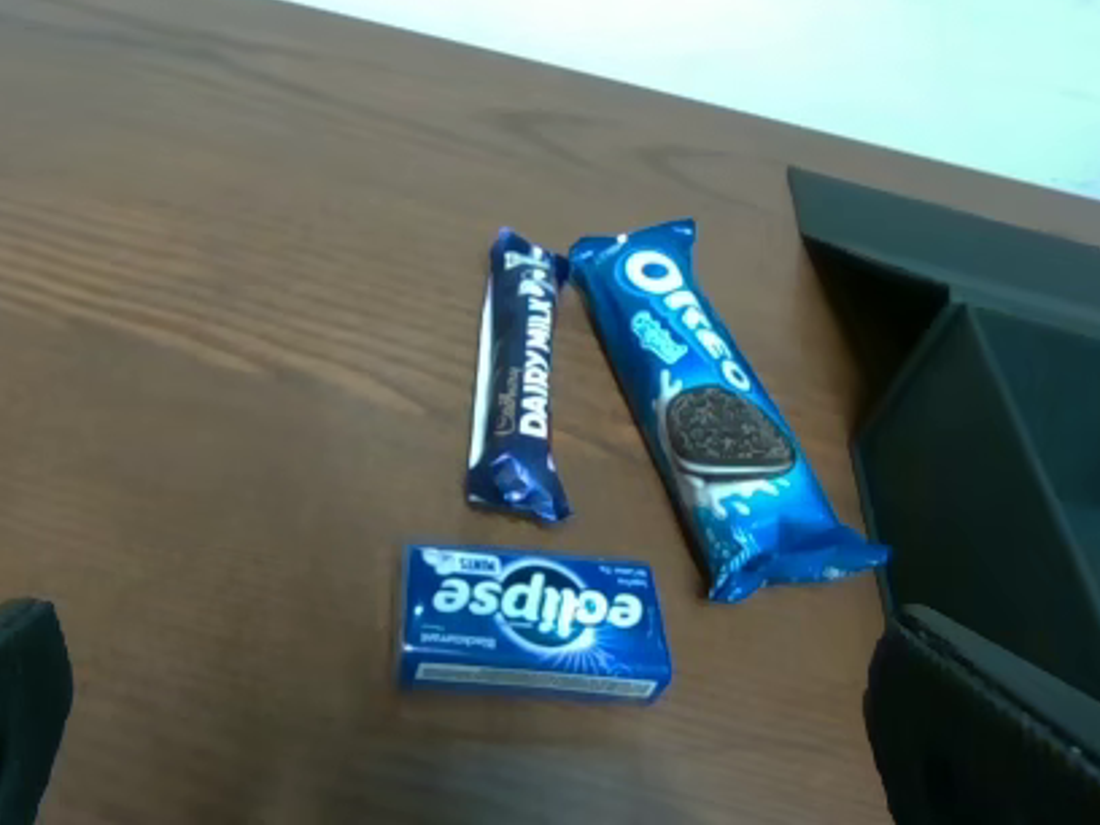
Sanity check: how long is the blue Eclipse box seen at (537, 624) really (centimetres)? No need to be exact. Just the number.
7

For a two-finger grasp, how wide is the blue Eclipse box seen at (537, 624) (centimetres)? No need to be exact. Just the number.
4

